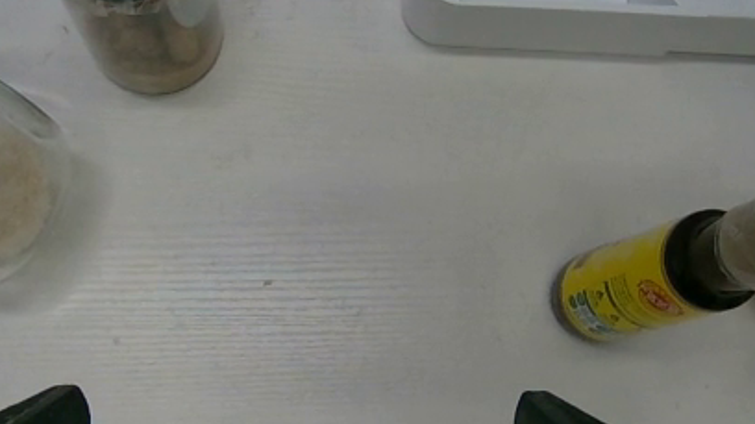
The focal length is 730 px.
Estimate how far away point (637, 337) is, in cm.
35.0
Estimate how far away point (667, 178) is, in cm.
36.1
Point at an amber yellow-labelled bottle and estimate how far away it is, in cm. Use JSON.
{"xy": [702, 263], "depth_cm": 23.7}
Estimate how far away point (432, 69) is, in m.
0.358
